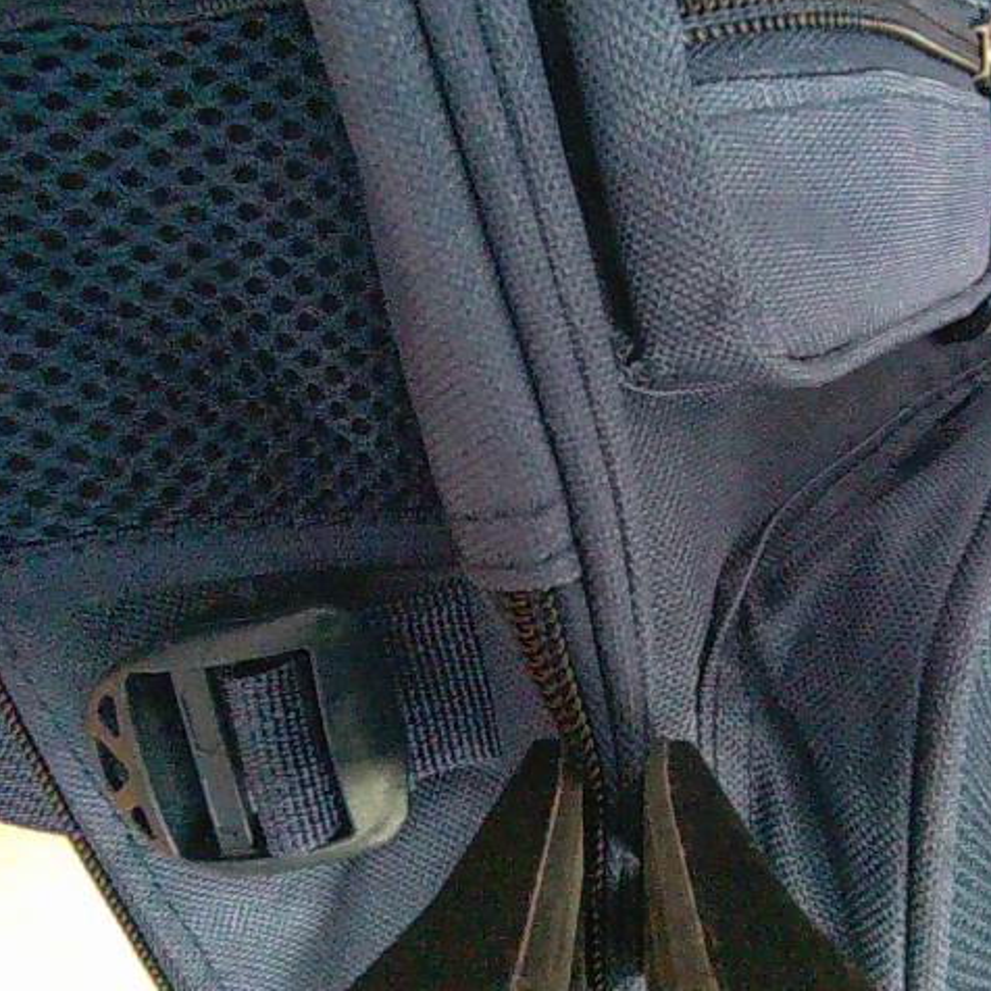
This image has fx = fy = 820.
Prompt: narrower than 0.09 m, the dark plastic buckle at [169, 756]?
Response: Yes

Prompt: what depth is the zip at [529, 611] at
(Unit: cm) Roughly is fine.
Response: Approx. 9 cm

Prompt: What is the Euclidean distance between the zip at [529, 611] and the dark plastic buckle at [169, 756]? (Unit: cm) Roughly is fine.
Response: Approx. 6 cm

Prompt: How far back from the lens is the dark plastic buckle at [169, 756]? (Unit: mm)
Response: Approx. 106 mm

